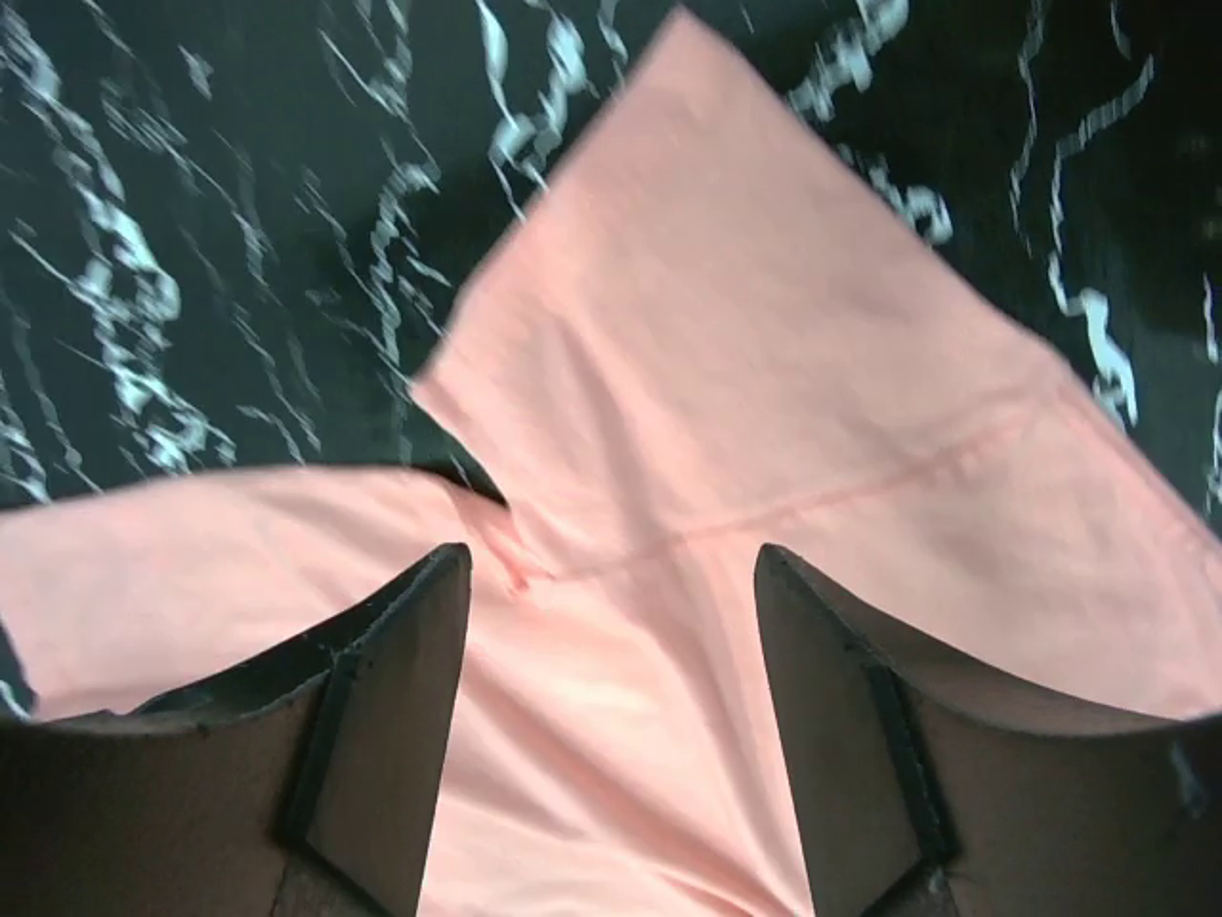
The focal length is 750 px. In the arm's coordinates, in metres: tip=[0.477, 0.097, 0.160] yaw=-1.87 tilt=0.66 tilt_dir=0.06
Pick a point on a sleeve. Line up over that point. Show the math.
Sleeve: at (764, 402)
Spot straight below the gripper: (719, 421)
Offset right in the picture ~ 0.017 m
Offset up in the picture ~ 0.008 m
Picture right, in the arm's axes = (cos(yaw), sin(yaw)) = (cos(-1.87), sin(-1.87)) = (-0.295, -0.956)
Picture up, in the arm's axes = (-sin(yaw), cos(yaw)) = (0.956, -0.295)
Move = offset right * picture right + offset up * picture up = 0.017 * (-0.295, -0.956) + 0.008 * (0.956, -0.295) = (0.003, -0.019) m
Target = tip + move = (0.477, 0.097) + (0.003, -0.019) = (0.480, 0.078) m
Length of the move = sqrt(0.003**2 + (-0.019)**2) = 0.019 m
Lined up to begin with (within 0.02 m)? 0.019 < 0.02, so yes
